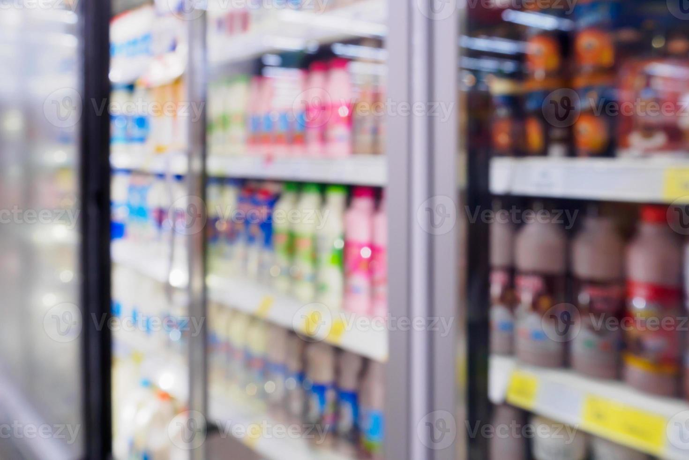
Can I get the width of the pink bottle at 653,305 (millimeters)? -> 60 mm.
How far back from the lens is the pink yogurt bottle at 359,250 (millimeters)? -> 1278 mm.
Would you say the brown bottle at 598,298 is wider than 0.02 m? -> Yes.
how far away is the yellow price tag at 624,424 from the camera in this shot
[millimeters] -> 953 mm.
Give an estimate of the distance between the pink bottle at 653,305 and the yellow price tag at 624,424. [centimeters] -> 14.6 cm.
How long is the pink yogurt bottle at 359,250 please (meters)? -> 0.177 m.
